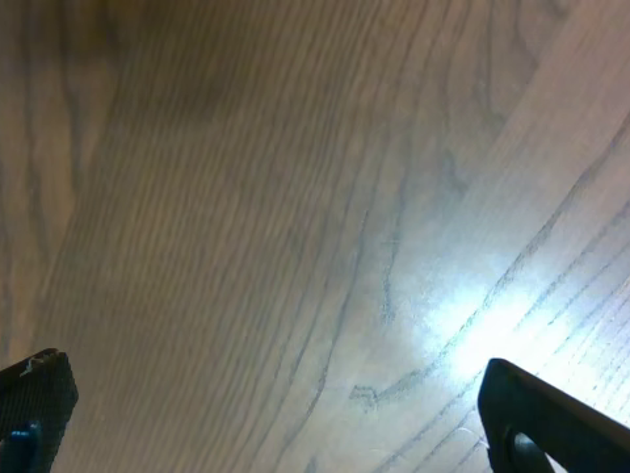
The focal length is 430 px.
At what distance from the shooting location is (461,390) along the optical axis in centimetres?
25.0

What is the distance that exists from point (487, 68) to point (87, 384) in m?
0.273

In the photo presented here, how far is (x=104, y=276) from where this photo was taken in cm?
22.3

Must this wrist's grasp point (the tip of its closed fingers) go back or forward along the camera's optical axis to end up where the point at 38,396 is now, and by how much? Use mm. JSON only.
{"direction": "back", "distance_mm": 17}

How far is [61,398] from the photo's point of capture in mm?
86

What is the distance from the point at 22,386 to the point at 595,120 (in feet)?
0.812

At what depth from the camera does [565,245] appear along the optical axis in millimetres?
230

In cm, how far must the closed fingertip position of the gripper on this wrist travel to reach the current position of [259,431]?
17.9

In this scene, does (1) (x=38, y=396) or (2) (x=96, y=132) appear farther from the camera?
(2) (x=96, y=132)

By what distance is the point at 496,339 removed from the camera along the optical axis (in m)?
0.242

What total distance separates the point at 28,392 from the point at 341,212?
6.53 inches

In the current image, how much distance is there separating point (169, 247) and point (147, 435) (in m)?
0.122

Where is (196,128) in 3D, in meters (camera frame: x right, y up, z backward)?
(-0.059, 0.054, -0.206)

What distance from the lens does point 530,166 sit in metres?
0.219

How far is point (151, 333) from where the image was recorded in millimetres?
233

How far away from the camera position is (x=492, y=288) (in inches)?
9.23

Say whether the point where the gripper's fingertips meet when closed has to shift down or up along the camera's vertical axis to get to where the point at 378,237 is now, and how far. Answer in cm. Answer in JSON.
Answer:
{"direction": "up", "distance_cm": 3.4}

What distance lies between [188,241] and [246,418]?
0.369 ft

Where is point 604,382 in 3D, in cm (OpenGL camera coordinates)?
(15.9, -8.1, -25.1)

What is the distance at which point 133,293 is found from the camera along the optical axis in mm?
226

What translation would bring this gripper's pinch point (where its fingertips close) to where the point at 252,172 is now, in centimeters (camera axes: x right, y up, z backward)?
(-2.1, 6.7, -11.8)

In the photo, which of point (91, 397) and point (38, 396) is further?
point (91, 397)

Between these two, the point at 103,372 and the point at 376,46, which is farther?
the point at 103,372

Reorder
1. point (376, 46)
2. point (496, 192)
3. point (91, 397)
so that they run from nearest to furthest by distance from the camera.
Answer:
point (376, 46)
point (496, 192)
point (91, 397)

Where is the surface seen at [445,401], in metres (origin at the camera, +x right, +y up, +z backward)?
(0.074, -0.094, -0.251)

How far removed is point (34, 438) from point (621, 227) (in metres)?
0.260

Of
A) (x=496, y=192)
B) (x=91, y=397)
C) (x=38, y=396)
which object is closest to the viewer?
(x=38, y=396)
